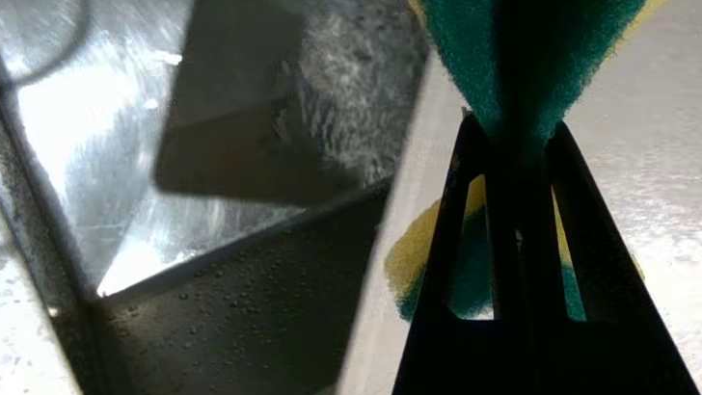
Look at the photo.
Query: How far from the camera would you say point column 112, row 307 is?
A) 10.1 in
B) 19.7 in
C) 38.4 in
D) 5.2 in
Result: B
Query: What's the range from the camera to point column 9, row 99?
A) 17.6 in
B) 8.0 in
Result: A
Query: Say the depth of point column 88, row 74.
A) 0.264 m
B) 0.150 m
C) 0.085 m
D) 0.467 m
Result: D
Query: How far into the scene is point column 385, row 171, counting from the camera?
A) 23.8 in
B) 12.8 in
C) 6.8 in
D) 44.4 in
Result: A
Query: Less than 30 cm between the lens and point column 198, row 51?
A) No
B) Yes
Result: A
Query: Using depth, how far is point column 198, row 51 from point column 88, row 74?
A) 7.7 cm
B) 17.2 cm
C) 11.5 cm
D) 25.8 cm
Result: A
